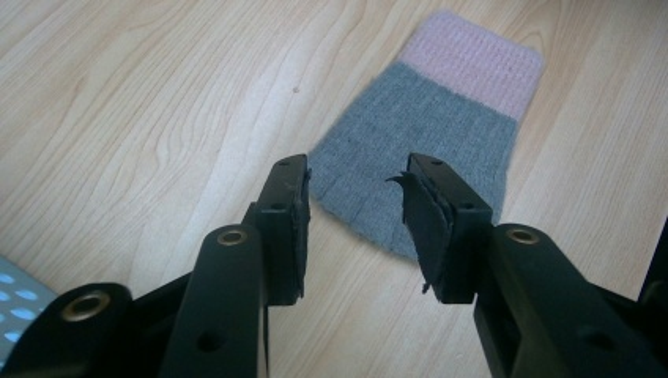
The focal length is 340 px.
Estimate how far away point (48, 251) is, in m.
0.190
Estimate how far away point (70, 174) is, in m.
0.202
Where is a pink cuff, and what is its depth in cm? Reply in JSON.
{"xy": [487, 68], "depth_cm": 22.3}
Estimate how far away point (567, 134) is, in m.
0.217
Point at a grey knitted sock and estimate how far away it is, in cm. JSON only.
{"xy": [441, 106], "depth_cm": 21.4}
